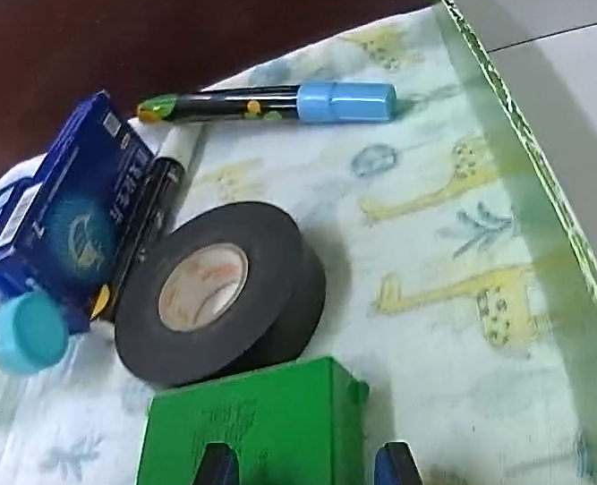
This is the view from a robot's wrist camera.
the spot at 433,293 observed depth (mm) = 163
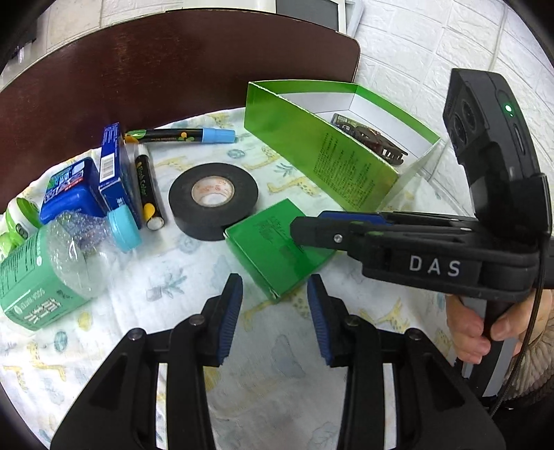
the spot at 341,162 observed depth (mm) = 183
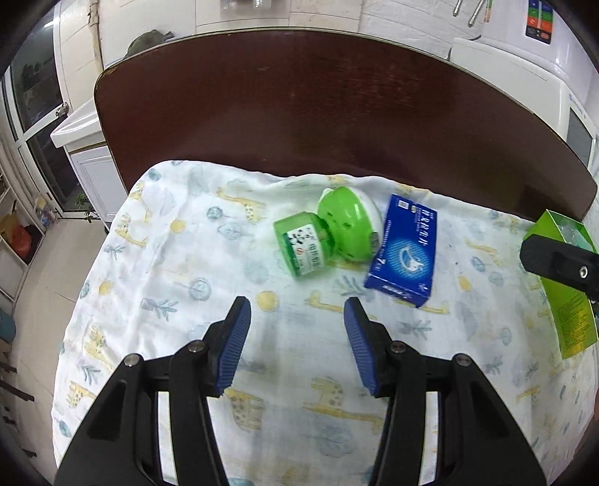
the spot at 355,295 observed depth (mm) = 174
